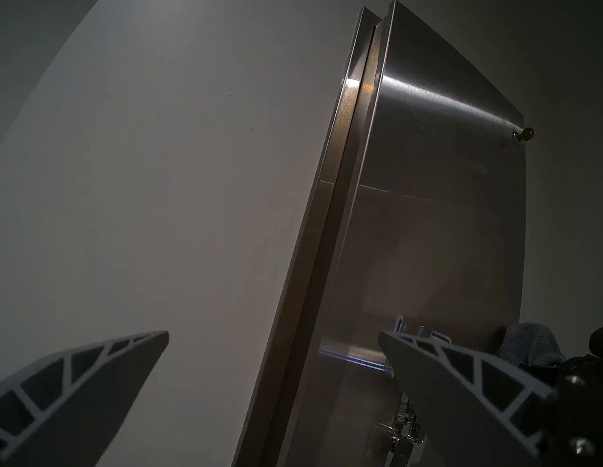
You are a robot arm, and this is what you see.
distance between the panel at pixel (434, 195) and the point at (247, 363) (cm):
26.7
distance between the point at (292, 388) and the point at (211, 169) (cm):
21.2
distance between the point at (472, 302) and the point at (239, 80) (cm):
35.8
